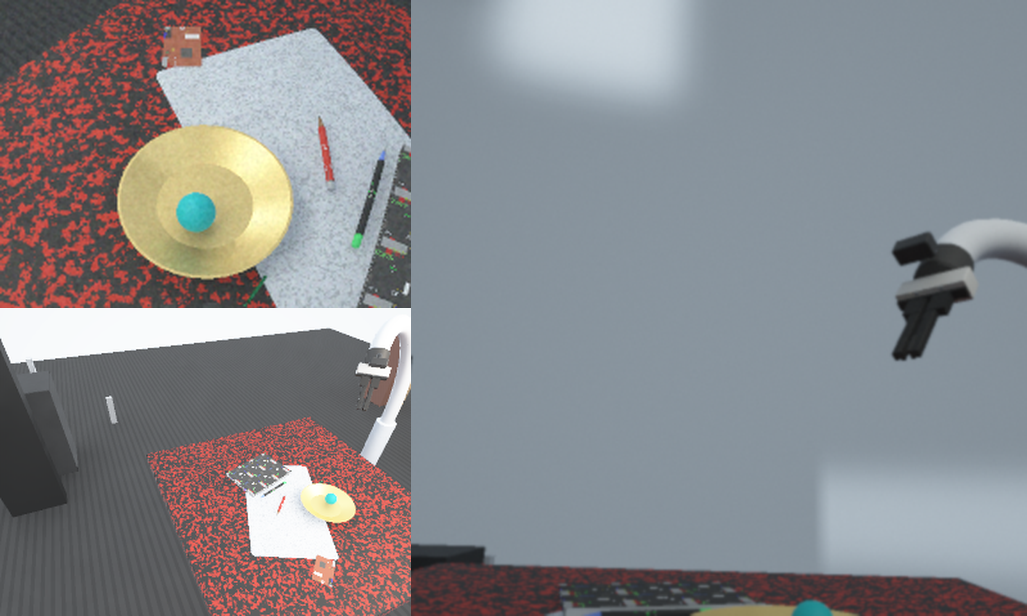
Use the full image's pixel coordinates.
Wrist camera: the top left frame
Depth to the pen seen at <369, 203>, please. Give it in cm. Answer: Roughly 46.8 cm.
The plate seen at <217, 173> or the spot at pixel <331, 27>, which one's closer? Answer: The plate seen at <217, 173> is closer.
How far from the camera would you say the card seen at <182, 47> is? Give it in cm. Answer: 61.9 cm.
